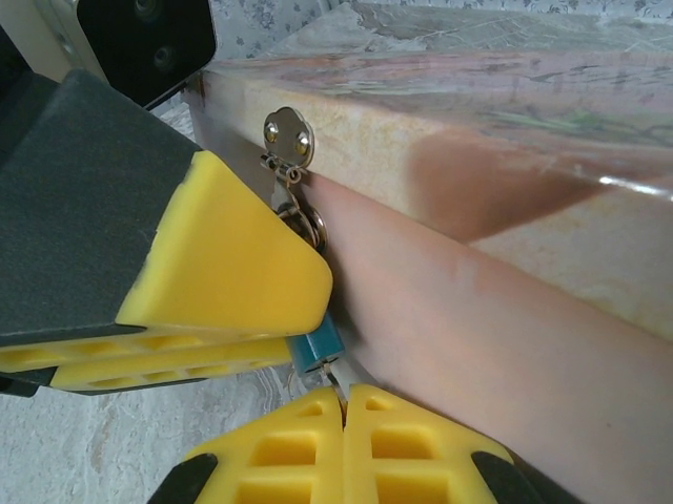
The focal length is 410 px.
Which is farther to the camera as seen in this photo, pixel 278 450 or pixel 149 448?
pixel 149 448

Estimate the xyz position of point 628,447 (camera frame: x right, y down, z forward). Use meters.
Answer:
(0.034, 0.023, 0.048)

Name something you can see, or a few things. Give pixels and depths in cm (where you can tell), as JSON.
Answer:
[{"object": "little blue padlock", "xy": [315, 354], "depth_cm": 8.9}, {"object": "clasp", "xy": [286, 131], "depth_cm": 8.3}, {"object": "pink box", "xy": [505, 210], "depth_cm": 4.9}, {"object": "thin key", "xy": [338, 385]}]

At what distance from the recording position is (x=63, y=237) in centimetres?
6.2

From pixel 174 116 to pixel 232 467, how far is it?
551 millimetres

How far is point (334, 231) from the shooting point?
0.084 m

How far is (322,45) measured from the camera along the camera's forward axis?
538 millimetres

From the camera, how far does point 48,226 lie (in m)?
0.061

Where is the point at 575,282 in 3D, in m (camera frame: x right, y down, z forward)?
(0.026, 0.003, 0.044)

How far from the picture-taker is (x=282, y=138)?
85 mm

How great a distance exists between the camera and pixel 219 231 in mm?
71

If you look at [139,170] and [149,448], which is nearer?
[139,170]

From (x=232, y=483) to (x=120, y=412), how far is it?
0.228m

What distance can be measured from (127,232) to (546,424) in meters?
0.068

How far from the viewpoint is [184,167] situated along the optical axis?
0.226 feet

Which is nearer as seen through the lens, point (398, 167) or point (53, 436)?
point (398, 167)

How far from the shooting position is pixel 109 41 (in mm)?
102

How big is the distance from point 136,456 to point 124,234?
0.684 feet
